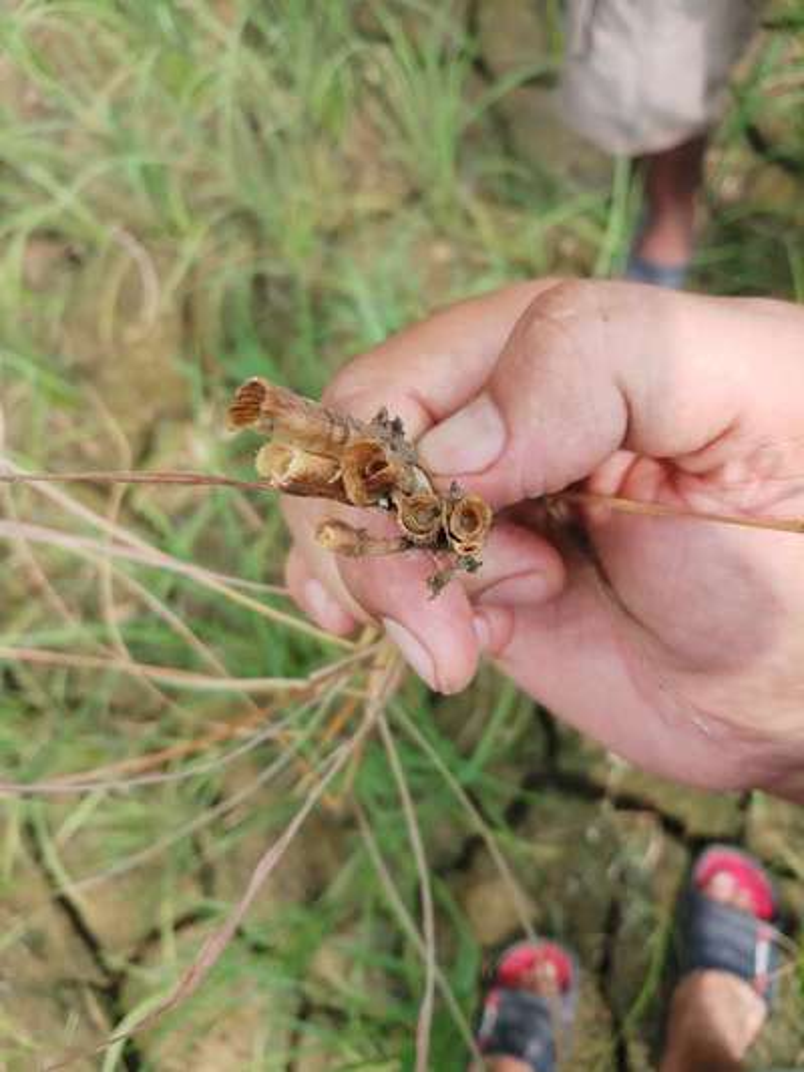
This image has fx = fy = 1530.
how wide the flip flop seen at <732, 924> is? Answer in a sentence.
The flip flop seen at <732, 924> is approximately 0.1 metres in width.
